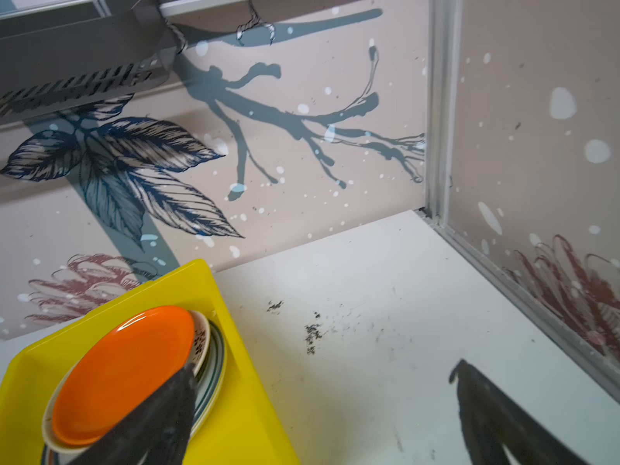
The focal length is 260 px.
**Give me the depth of the spot at x=489, y=43.
A. 14.8 centimeters B. 9.8 centimeters C. 22.5 centimeters D. 34.2 centimeters**
D.

**How far does the spot at x=405, y=337 lie from the point of view of this shot?
A. 326.9 centimeters B. 155.4 centimeters C. 73.9 centimeters D. 35.2 centimeters**
D.

**Please report the distance between the lens and the spot at x=76, y=298.
A. 56.0 centimeters B. 13.4 centimeters C. 114.5 centimeters D. 27.3 centimeters**
A.

**How far is the spot at x=454, y=394 from me, looking through this camera?
A. 28.6 centimeters B. 15.0 centimeters**
A.

**Could you estimate how far the spot at x=27, y=352 is from the camera?
A. 18.5 centimeters B. 36.3 centimeters**
B.

**What is the depth value of the spot at x=130, y=235?
A. 52.2 centimeters B. 86.6 centimeters C. 31.5 centimeters**
A.

